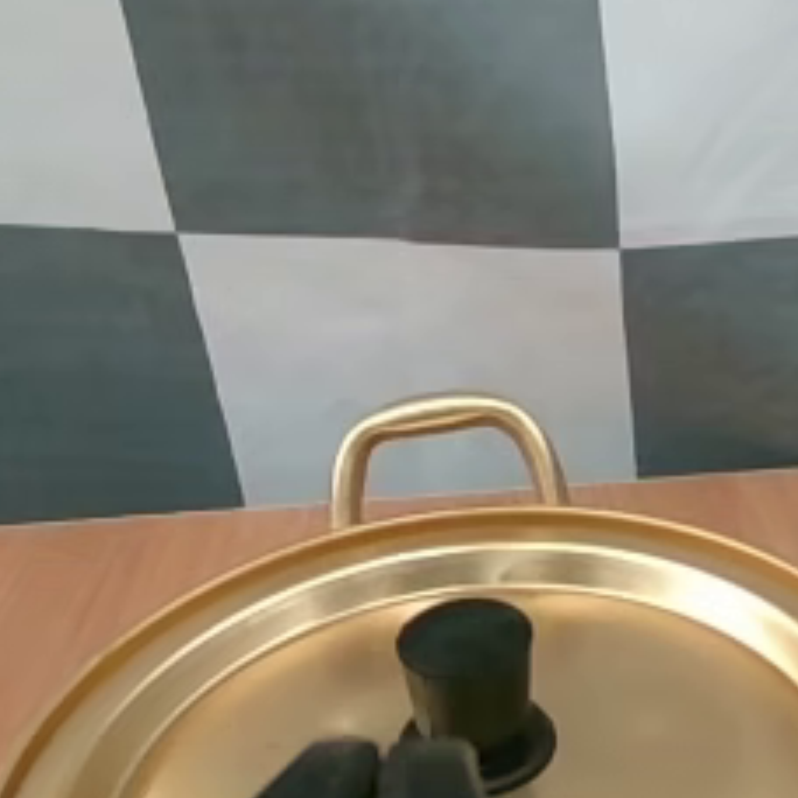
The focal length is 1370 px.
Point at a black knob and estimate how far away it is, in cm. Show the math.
Location: (470, 677)
Edge pixels: (415, 710), (528, 685)
Size in pixels = √((528 - 415)² + (710 - 685)²) = 116 px
Real size ≈ 2.0 cm
Depth = focal length · real size / size in pixels = 1370 · 2.0 / 116 = 23.6 cm
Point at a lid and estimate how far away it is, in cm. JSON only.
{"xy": [757, 775], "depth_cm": 24.3}
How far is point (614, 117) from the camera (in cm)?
43.6
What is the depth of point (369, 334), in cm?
48.1
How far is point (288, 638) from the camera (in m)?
0.291
